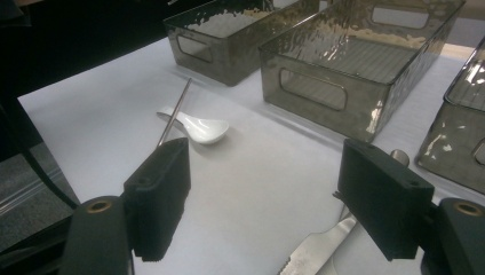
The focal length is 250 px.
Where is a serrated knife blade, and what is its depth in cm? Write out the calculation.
Pixel: (313, 251)
Opposite edges: (308, 237), (329, 255)
Apparent size = sqrt((329 - 308)**2 + (255 - 237)**2) = 28 px
Actual size ~ 1.9 cm
Depth = focal length * actual size / apparent size = 250 * 1.9 / 28 = 17.0 cm
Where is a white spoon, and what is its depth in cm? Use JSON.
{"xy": [206, 130], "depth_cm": 30.2}
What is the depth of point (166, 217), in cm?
7.3
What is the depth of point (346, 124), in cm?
26.8
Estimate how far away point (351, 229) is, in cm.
19.4
